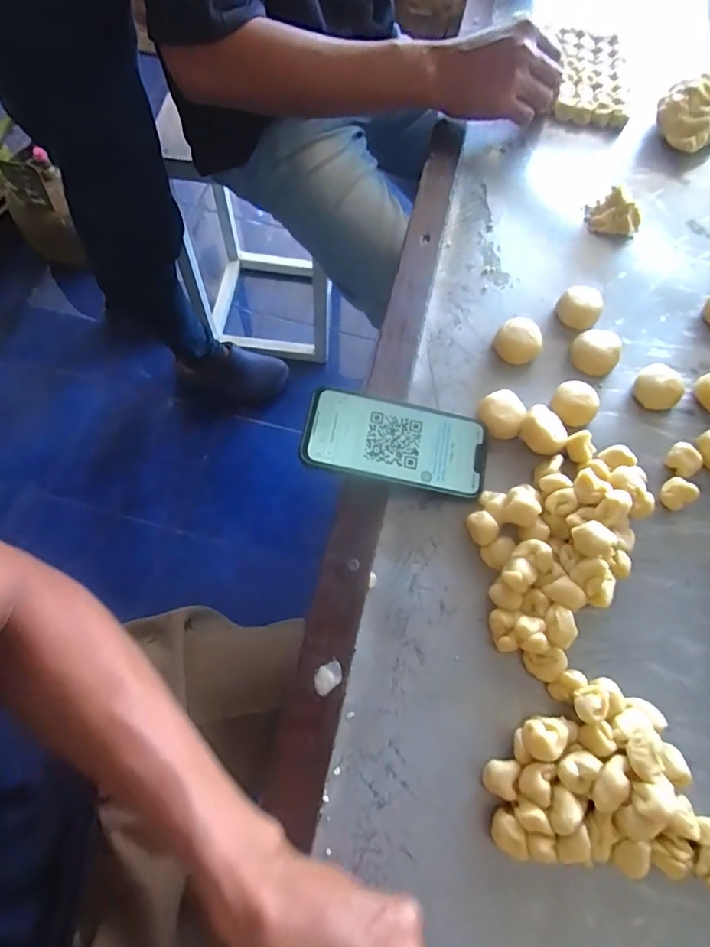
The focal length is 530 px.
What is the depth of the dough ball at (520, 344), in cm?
47.2
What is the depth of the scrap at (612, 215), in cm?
53.5
